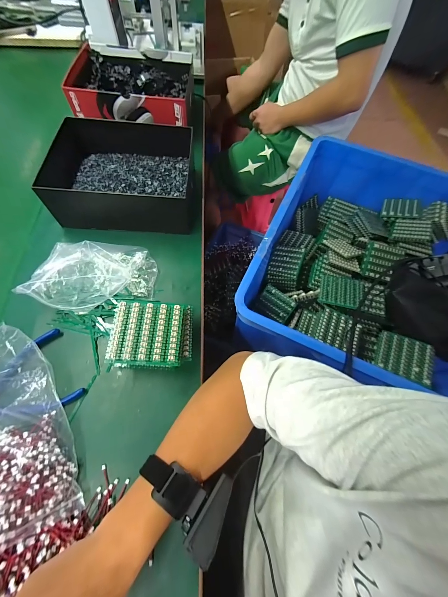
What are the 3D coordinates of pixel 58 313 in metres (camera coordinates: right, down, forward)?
(-0.257, 0.023, 0.373)

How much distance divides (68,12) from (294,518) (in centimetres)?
117.6

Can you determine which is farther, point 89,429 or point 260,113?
point 260,113

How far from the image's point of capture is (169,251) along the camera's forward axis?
43.8 cm

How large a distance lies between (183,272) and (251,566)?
45.8 cm

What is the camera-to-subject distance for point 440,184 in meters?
0.662

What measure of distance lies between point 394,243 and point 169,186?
1.970 ft

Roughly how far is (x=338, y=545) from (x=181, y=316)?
0.977 ft

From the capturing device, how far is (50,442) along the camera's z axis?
0.283 meters

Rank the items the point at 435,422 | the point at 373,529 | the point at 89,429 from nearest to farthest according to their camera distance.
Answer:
the point at 435,422, the point at 373,529, the point at 89,429

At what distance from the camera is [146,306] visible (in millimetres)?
324

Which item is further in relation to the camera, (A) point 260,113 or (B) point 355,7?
(A) point 260,113

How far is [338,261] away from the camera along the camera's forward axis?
599mm

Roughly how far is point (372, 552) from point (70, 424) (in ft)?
1.109

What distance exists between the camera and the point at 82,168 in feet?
1.514

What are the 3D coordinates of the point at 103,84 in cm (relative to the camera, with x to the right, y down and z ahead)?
(-27.0, -48.1, 54.0)

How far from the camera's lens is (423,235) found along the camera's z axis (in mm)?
604

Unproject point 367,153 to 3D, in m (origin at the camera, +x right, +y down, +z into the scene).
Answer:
(0.411, -0.415, 0.690)

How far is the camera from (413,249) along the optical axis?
0.622 metres

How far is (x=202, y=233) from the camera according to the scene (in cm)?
46.0

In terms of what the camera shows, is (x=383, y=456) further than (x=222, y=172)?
No

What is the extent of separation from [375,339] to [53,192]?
2.227 ft

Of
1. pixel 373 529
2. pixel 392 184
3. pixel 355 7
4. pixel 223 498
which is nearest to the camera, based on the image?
pixel 373 529
